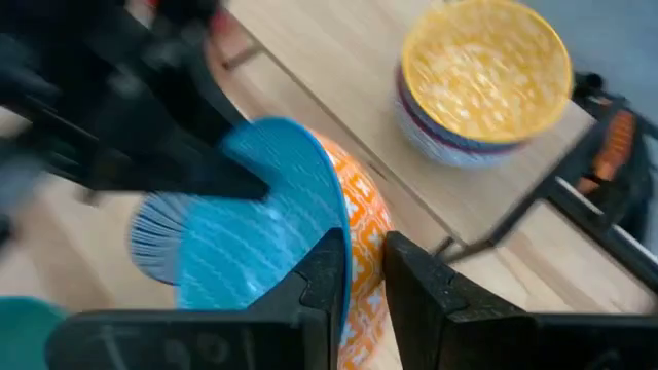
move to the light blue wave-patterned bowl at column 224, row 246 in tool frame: Left by 70 mm, down by 41 mm and forward by 65 mm
